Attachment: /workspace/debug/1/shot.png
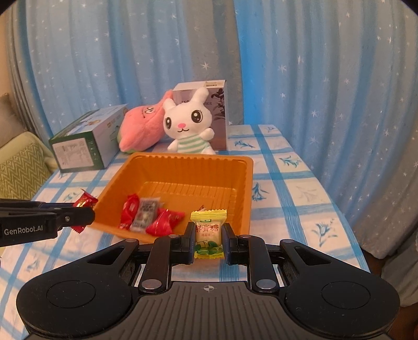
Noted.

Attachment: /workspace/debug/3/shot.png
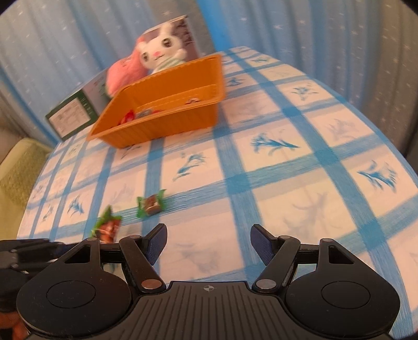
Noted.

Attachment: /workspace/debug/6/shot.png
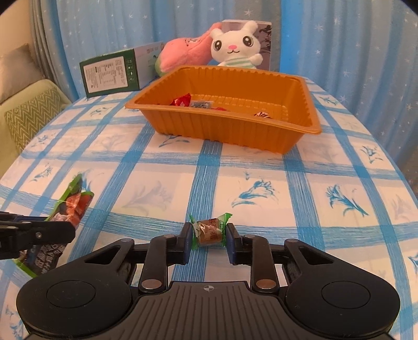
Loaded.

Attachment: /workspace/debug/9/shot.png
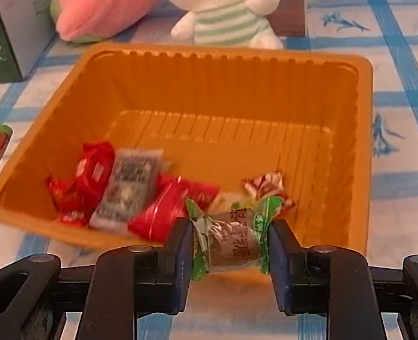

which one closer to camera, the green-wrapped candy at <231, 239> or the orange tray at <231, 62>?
That's the green-wrapped candy.
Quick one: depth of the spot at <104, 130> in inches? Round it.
Close to 17 inches.
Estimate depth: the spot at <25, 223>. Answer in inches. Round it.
Its depth is about 11 inches.
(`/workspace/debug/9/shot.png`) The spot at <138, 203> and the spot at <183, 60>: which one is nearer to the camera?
The spot at <138, 203> is closer.
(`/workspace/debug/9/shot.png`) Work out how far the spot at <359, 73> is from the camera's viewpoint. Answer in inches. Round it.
13 inches or so.
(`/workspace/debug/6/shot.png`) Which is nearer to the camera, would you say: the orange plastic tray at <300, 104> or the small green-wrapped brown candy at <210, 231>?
Should be the small green-wrapped brown candy.
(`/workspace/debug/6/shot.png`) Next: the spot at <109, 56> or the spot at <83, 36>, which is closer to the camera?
the spot at <109, 56>
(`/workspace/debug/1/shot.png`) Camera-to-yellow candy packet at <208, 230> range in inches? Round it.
Roughly 5 inches.
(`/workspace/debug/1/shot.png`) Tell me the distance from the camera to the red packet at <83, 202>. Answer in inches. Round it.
Close to 7 inches.
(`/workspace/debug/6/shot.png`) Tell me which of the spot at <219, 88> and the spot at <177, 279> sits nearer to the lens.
The spot at <177, 279>.
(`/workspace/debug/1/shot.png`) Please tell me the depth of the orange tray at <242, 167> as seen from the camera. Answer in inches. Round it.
15 inches or so.
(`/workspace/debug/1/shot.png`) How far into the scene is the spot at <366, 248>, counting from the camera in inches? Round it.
It's 36 inches away.
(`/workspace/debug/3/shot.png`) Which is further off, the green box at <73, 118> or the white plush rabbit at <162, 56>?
It would be the green box.
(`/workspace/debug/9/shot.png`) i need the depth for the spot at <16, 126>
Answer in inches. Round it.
Roughly 18 inches from the viewpoint.
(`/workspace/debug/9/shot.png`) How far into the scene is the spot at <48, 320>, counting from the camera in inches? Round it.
Roughly 3 inches.
